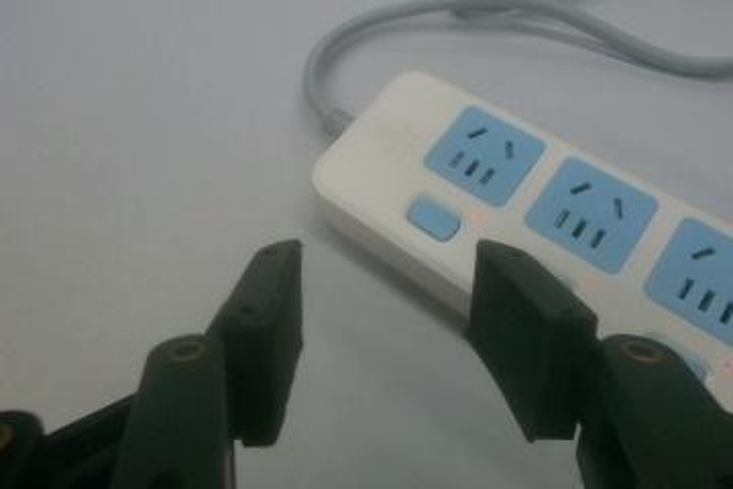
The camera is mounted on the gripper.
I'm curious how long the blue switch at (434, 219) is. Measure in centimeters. 1.7
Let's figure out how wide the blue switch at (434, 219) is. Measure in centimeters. 1.2
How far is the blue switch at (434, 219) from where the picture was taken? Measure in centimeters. 15.6
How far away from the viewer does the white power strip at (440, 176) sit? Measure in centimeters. 16.3
